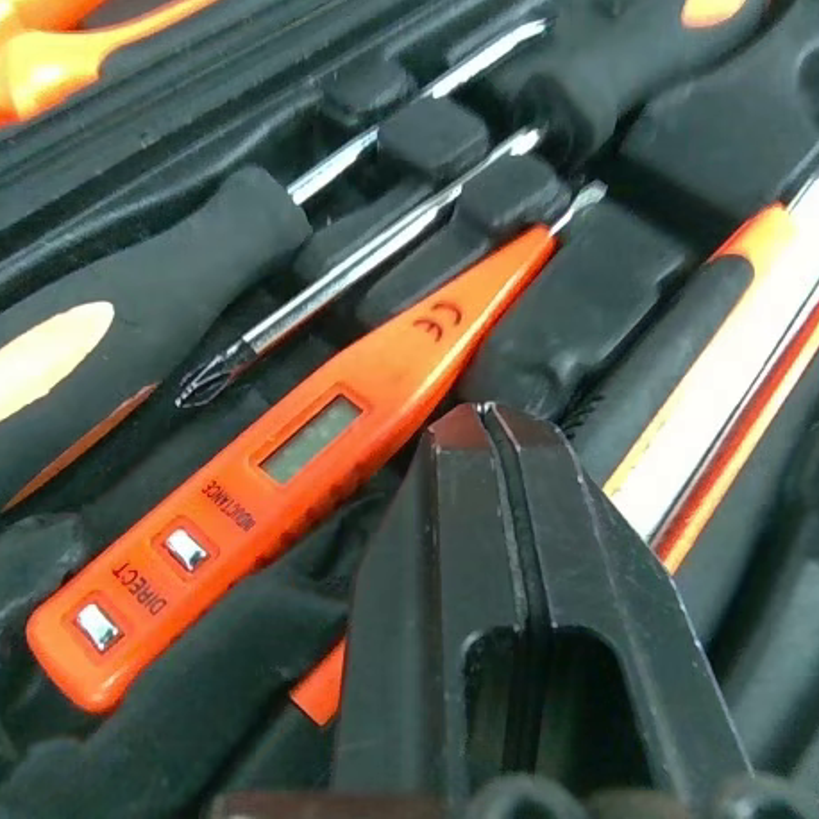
Judging by the image, how wide do you think the slim orange tester screwdriver at (301, 478) is?
=> 0.017 meters
Work out how long the slim orange tester screwdriver at (301, 478) is.
=> 0.103 meters
How far from the camera would you say the slim orange tester screwdriver at (301, 478) is?
=> 0.100 meters
